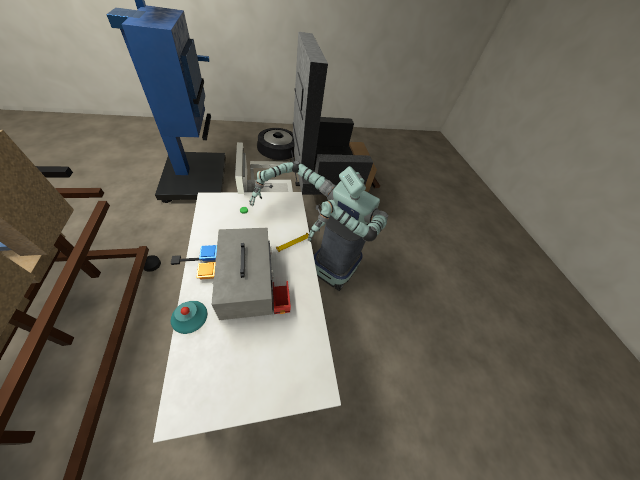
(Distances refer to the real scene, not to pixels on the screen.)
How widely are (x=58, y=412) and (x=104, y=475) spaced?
54.1cm

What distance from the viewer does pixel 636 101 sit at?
2429 mm

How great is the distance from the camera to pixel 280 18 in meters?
3.303

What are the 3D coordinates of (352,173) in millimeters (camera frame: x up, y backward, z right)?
(418, -1559, 204)

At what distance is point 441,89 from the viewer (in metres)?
4.422

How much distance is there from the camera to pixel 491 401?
207.9 centimetres

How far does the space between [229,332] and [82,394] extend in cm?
133.7

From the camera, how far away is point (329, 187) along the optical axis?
183.0 centimetres

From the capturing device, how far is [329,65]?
383.1 cm

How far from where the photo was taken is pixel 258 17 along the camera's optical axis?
3258 mm

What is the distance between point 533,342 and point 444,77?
13.828 feet

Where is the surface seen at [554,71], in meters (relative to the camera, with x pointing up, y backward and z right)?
(2.095, -3.087, 2.916)

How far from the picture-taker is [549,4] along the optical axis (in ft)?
10.183

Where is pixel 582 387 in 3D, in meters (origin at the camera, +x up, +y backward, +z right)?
(-1.341, -2.257, 2.387)

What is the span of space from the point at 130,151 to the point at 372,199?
3511 mm

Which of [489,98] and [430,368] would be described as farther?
[489,98]

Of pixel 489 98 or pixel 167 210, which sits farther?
pixel 489 98

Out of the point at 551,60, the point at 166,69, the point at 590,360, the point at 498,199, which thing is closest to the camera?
the point at 166,69

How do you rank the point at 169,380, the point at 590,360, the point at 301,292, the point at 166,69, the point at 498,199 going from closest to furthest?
the point at 169,380, the point at 301,292, the point at 166,69, the point at 590,360, the point at 498,199

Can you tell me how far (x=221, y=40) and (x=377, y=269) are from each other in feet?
12.083

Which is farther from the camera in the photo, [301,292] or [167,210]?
[167,210]

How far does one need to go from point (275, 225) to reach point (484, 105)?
427.3 cm

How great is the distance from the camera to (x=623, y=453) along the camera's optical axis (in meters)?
1.978
